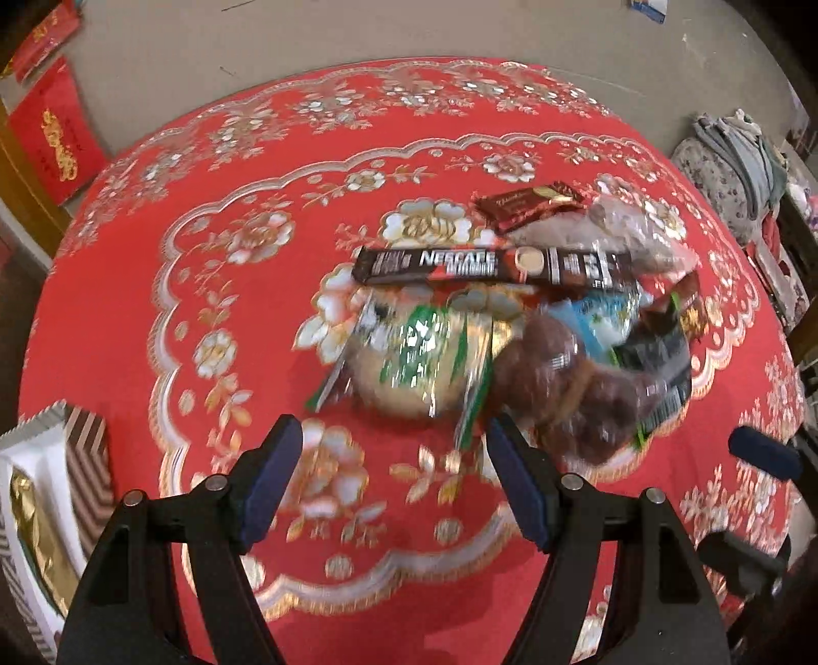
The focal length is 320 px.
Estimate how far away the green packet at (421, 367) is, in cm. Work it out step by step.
Real size: about 6.2 cm
Opposite edges: (343, 348), (488, 385)
Apparent size = sqrt((488 - 343)^2 + (385 - 348)^2) = 150 px
Distance from the camera = focal length * real size / apparent size = 320 * 6.2 / 150 = 13.2 cm
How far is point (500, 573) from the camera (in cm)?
10.5
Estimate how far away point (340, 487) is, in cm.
12.5
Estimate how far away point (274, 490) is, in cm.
8.2
